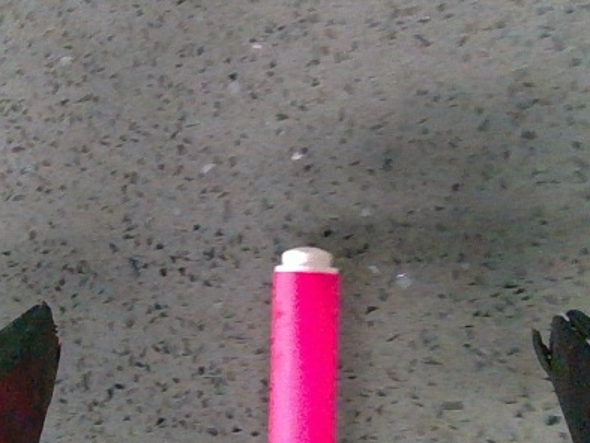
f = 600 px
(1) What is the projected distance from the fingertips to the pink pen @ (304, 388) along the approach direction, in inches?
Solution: 0.7 inches
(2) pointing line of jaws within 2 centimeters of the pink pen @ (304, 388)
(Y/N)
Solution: N
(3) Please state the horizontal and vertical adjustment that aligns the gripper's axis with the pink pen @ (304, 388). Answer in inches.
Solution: right by 0.2 inches and down by 1.4 inches
